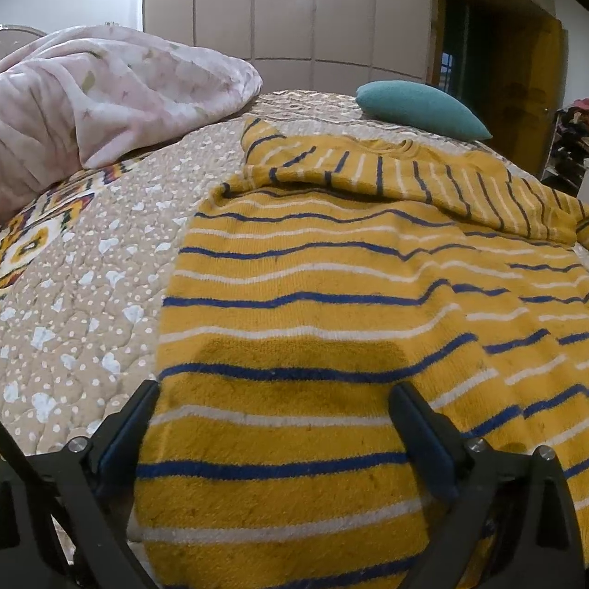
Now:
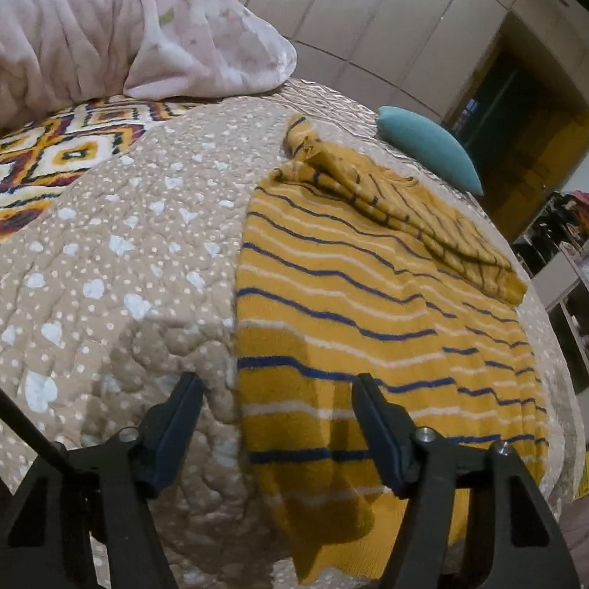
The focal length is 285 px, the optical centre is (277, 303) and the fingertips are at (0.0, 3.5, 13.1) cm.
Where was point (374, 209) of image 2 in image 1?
[358, 186]
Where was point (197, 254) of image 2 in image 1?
[116, 327]
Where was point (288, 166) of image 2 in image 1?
[238, 176]
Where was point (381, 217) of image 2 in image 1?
[371, 192]
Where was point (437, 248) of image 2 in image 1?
[457, 206]
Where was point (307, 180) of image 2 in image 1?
[266, 183]
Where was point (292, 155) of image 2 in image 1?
[246, 162]
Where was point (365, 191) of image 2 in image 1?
[340, 168]
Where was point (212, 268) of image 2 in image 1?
[131, 342]
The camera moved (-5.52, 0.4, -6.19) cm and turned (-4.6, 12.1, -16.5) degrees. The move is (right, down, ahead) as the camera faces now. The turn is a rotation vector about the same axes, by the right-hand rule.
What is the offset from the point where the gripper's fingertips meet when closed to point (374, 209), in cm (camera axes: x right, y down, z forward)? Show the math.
Match in image 1: (358, 186)
Lens distortion: significant, but it mostly cancels in the depth
Without the rotation = (358, 186) rotated by (4.6, -12.1, 16.5) degrees = (330, 184)
Parallax in x = 330 - 374 = -44 px
Pixels from centre = 330 - 277 = 53 px
Depth = (focal length × move right - pixels from centre × move ahead) / parallax = (285 × (-5.52) - 53 × (-6.19)) / (-44) = (-1573.2 - (-328.07)) / (-44) = -1245.13 / (-44) = 28.3 cm
Right of the camera ≈ 10.5 cm
Down from the camera ≈ -10.1 cm
Offset = (right, down, depth) - fingertips = (10.5, -10.1, 28.3) - (0.0, 3.5, 13.1) = (10.5, -13.6, 15.2) cm
Between the fingers? no
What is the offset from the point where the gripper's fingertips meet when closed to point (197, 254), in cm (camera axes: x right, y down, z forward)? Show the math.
Match in image 1: (116, 327)
Lens distortion: too large to triangulate
Estimated depth ≈ 16.7 cm
Right of the camera ≈ -4.9 cm
Down from the camera ≈ -2.9 cm
Offset = (right, down, depth) - fingertips = (-4.9, -2.9, 16.7) - (0.0, 3.5, 13.1) = (-4.9, -6.4, 3.6) cm
Between the fingers? no
